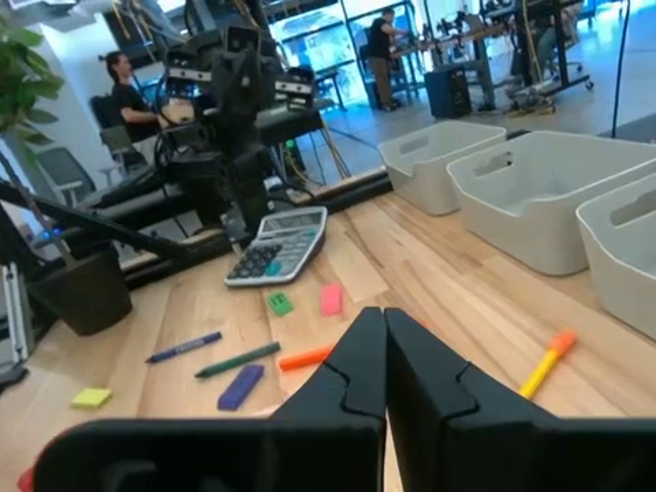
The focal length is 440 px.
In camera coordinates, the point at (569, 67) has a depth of 436.8 centimeters.
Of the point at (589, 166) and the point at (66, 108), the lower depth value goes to the point at (589, 166).
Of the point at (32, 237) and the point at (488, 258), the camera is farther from the point at (32, 237).
